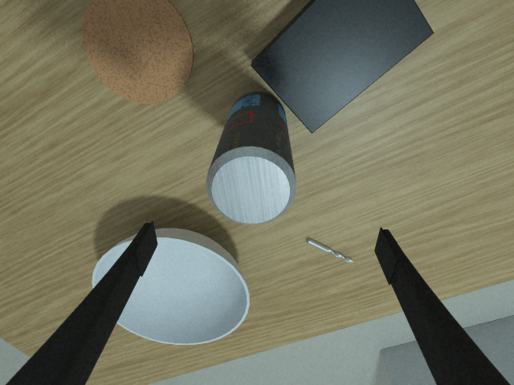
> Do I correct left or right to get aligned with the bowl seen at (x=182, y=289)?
Easy: left.
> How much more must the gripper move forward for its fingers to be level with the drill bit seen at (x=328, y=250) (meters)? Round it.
0.17 m from the fingertips.
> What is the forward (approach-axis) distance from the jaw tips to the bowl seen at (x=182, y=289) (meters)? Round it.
It's 0.17 m.
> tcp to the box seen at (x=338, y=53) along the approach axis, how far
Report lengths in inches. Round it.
6 in from the fingertips.
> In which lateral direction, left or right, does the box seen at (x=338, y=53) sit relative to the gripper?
Looks like right.
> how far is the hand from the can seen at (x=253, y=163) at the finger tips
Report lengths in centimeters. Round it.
I estimate 5 cm.
